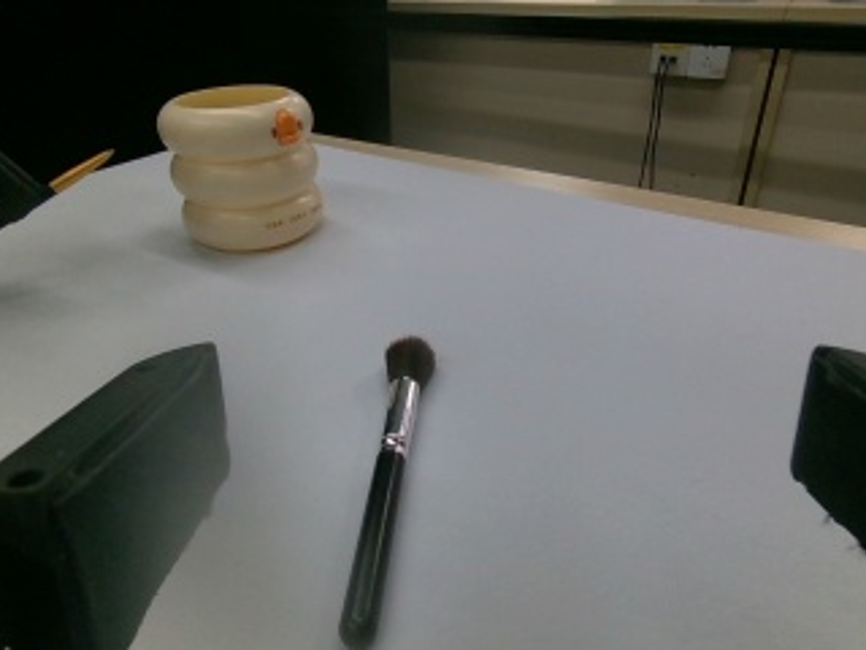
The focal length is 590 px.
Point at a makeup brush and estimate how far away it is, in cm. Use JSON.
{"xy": [409, 353], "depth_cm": 28.2}
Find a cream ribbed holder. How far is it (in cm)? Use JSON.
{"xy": [234, 128], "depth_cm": 37.0}
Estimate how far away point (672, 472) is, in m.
0.235
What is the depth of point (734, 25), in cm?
98.0
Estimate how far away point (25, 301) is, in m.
0.368
